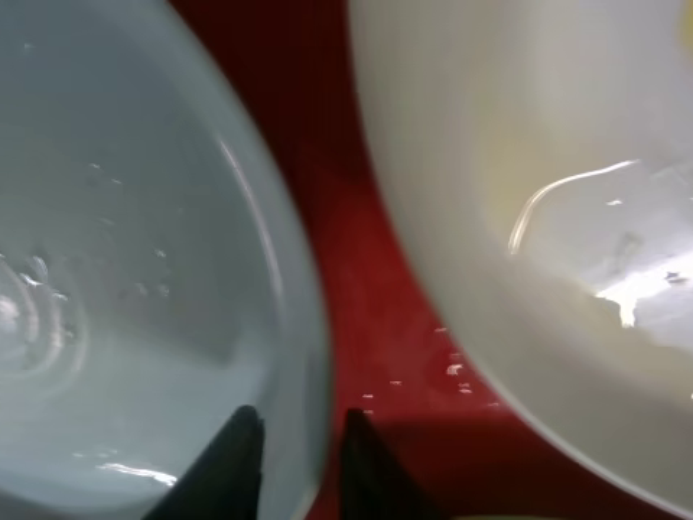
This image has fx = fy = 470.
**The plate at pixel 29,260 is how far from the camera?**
About 10.6 centimetres from the camera.

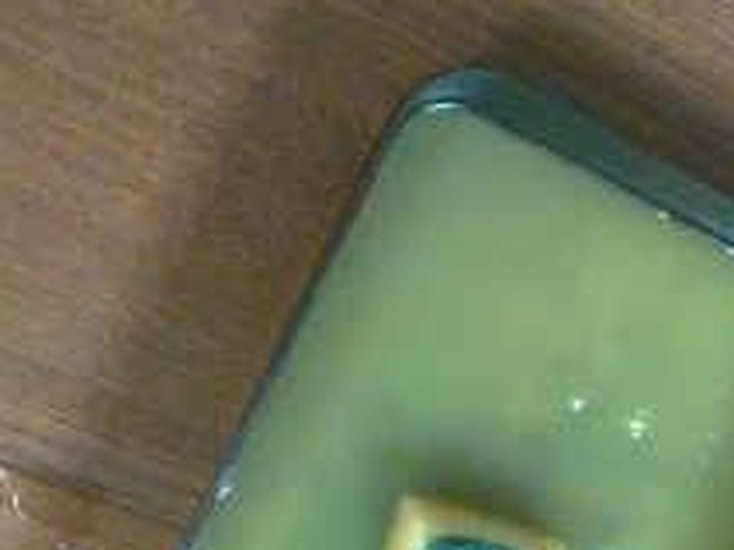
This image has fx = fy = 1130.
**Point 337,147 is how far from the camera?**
About 34.1 centimetres from the camera.

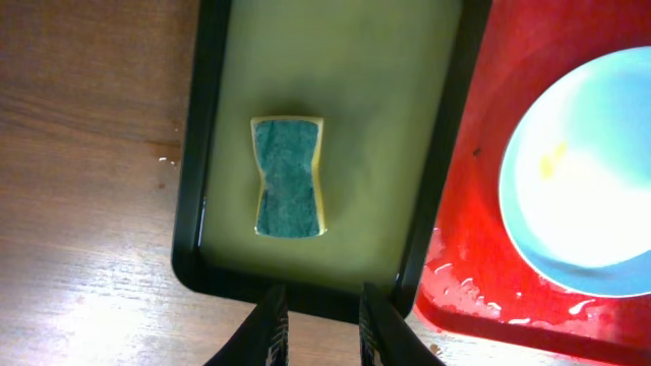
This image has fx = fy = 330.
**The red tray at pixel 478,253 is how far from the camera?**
About 27.7 centimetres from the camera.

